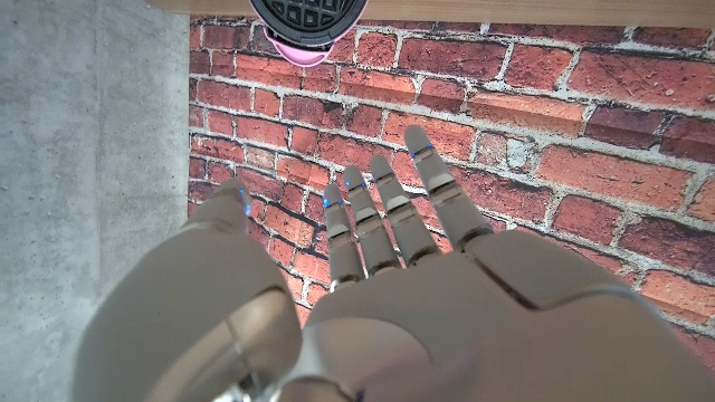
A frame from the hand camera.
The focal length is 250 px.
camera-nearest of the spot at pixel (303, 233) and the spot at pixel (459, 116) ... The spot at pixel (459, 116)
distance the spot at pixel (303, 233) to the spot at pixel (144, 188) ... 550 mm
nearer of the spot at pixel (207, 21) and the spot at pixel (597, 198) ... The spot at pixel (597, 198)
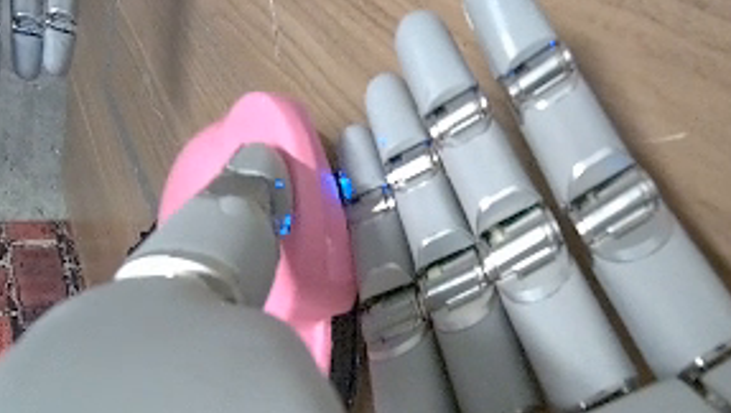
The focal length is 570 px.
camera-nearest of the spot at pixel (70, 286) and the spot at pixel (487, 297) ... The spot at pixel (487, 297)
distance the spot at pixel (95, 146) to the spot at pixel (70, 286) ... 188 mm
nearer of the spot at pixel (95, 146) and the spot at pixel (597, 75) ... The spot at pixel (597, 75)
